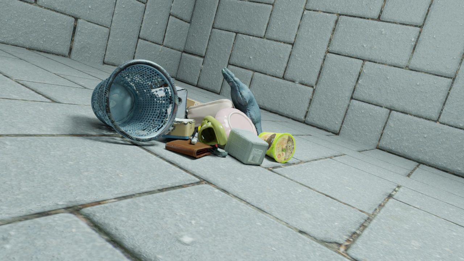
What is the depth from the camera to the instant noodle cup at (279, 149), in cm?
125.2
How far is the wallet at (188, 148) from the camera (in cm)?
99.5
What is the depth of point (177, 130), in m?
1.070
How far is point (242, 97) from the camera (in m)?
1.303
